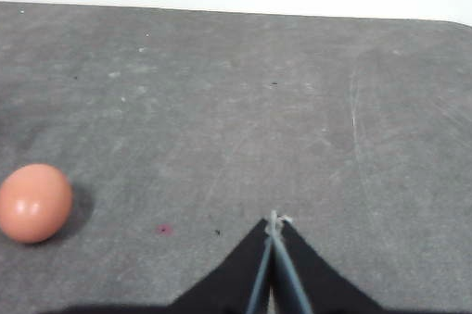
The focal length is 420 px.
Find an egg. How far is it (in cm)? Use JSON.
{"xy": [33, 202], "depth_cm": 25.6}
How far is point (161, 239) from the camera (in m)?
0.281
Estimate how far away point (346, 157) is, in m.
0.379
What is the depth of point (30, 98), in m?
0.425
